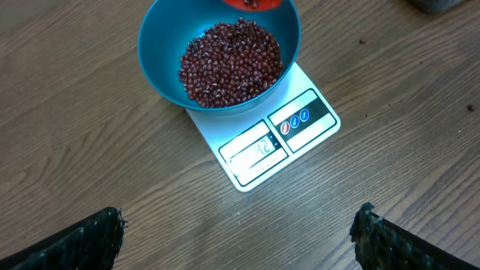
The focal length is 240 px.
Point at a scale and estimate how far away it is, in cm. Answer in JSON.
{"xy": [257, 139], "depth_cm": 29.9}
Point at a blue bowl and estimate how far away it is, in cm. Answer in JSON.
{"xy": [177, 19], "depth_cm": 29.3}
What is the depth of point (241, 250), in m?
0.286
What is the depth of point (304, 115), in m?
0.301
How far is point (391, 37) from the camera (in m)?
0.337
